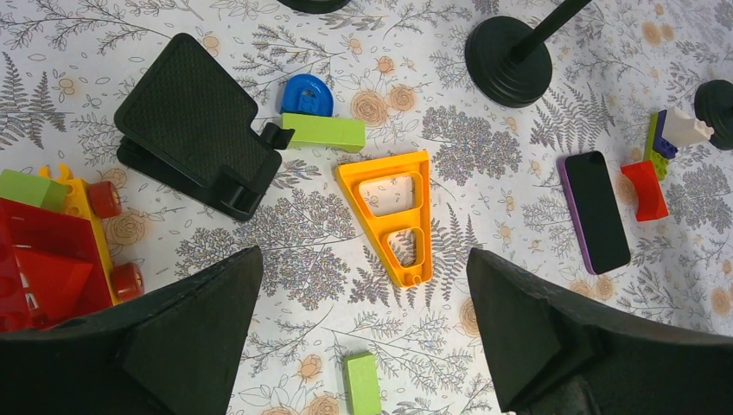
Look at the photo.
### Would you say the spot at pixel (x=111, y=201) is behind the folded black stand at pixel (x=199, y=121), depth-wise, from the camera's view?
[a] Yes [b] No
a

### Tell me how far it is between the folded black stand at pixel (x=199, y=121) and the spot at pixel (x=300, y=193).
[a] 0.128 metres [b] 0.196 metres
a

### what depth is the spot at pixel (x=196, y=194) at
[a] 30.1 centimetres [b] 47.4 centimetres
a

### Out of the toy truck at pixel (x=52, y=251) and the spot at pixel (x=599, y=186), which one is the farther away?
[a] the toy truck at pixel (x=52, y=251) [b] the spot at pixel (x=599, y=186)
b

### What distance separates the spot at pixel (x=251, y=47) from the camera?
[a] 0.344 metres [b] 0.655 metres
a

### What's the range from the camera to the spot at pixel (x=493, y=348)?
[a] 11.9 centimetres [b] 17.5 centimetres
a

